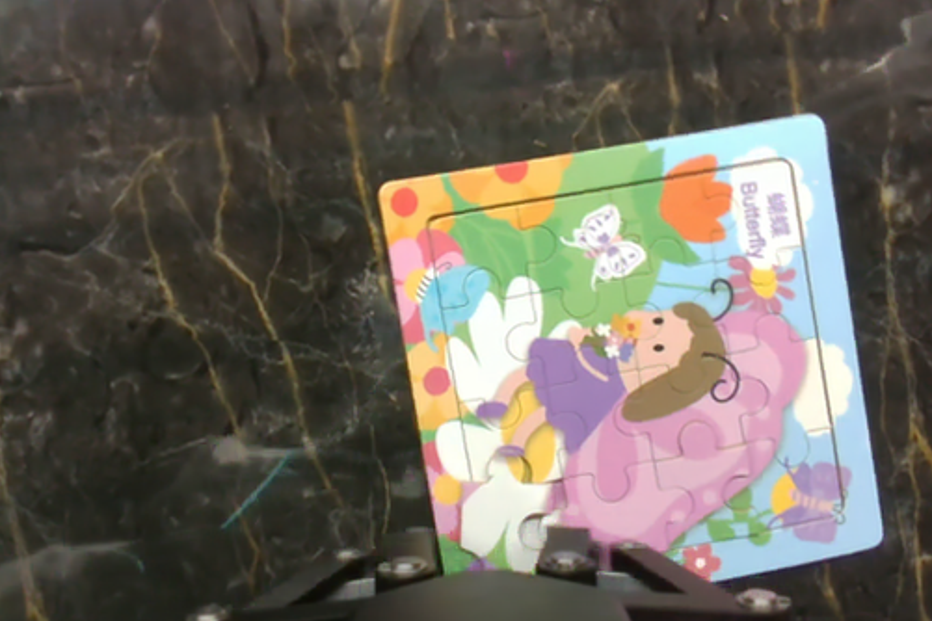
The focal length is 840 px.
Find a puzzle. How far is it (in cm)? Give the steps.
Location: (625, 307)
Endpoints: (416, 403), (853, 333)
Size in the image = √((853 − 416)² + (403 − 333)²) = 443 px
Real size ≈ 14.8 cm
Depth = focal length × real size ÷ size in the image = 840 × 14.8 ÷ 443 = 28.1 cm
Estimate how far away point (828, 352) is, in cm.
28.3
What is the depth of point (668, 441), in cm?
27.8
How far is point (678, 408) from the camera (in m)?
0.278
